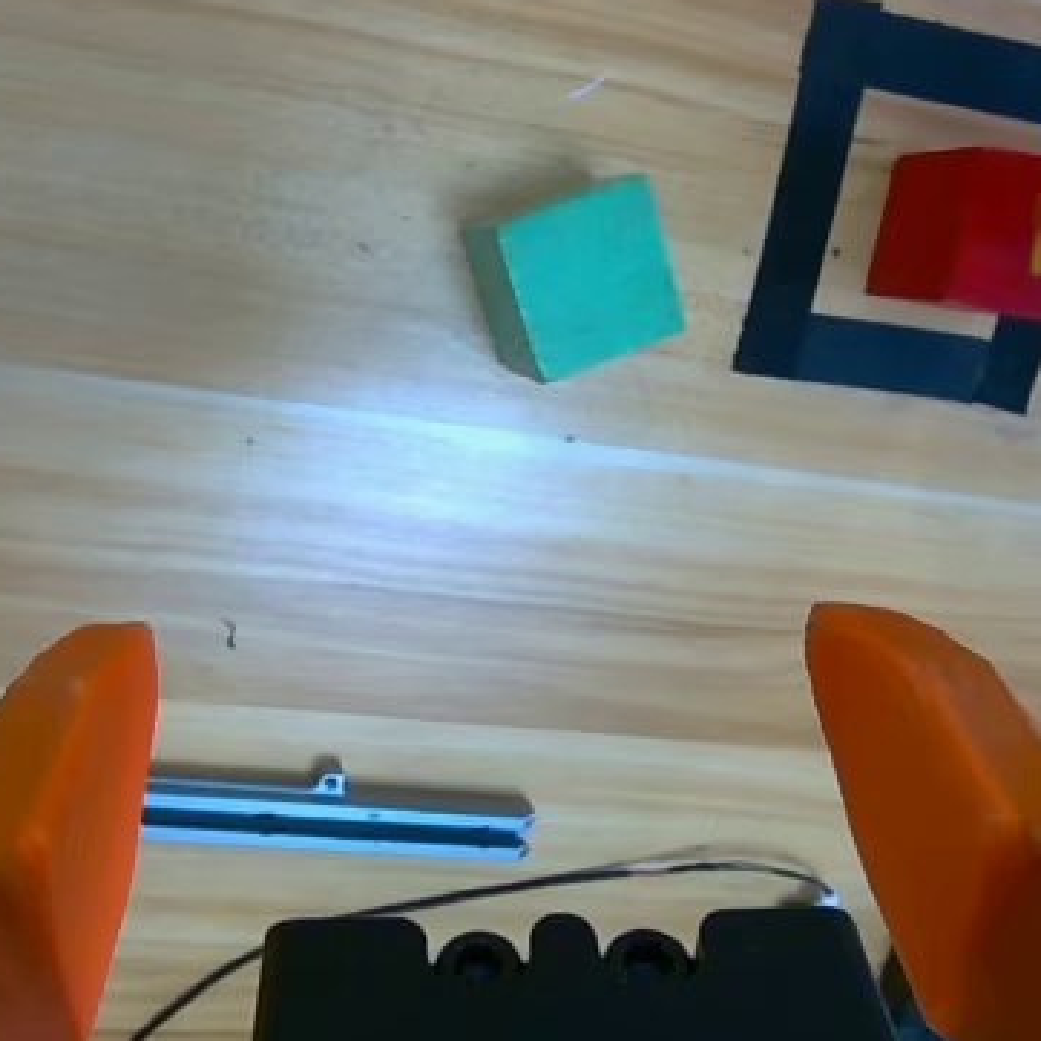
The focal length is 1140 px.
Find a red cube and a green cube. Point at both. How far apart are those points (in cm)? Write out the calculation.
Red cube: pixel (959, 222), depth ~ 28.8 cm
Green cube: pixel (579, 277), depth ~ 27.7 cm
Gap in the image plane ~ 10.1 cm
Depth gap = 28.8 - 27.7 = 1.1 cm
Straight-line distance = sqrt(gap in the image plane**2 + depth gap**2) = sqrt(10.1**2 + 1.1**2) = 10.2 cm
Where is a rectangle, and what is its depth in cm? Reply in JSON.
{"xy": [795, 214], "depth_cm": 32.3}
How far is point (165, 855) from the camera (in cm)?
34.8
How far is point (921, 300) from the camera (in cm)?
30.4
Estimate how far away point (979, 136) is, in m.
0.325
